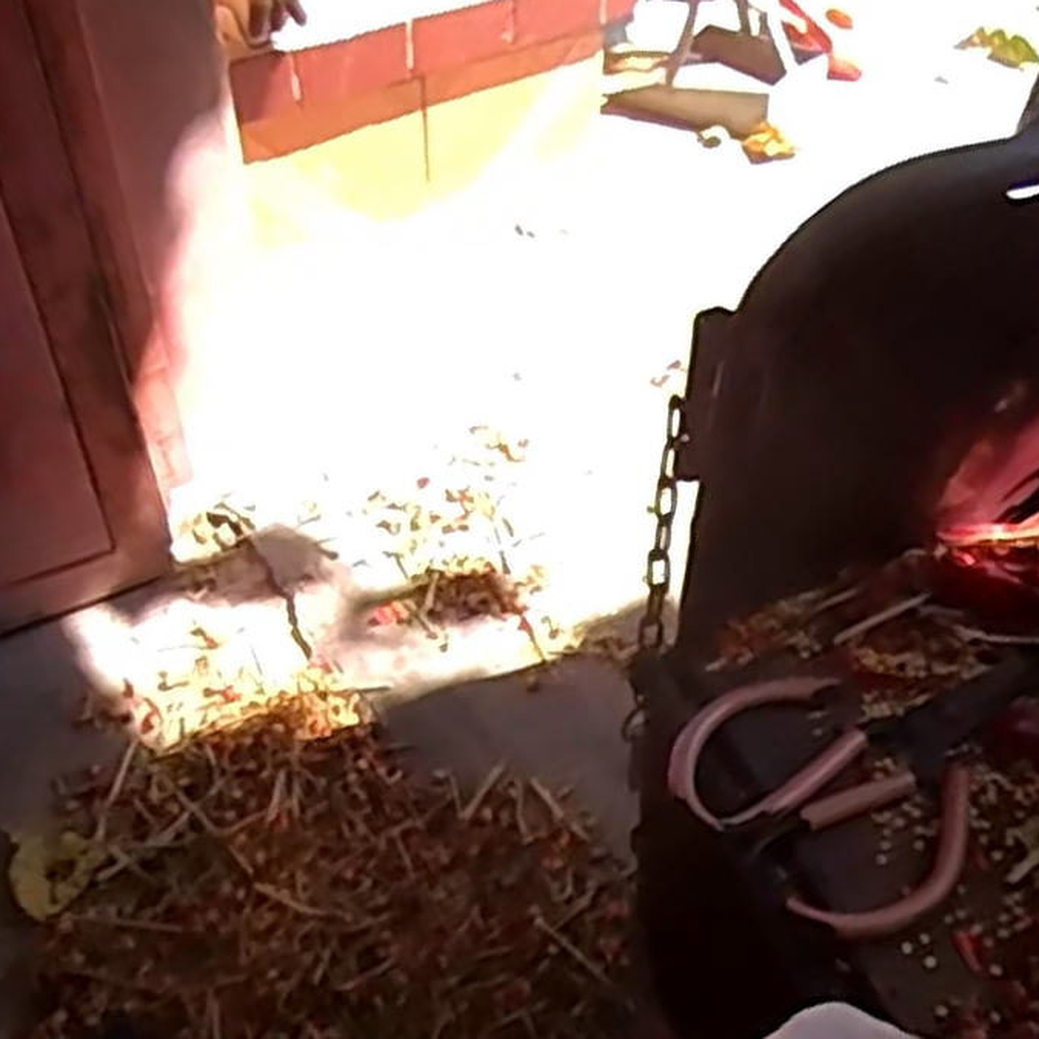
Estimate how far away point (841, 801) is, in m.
0.468
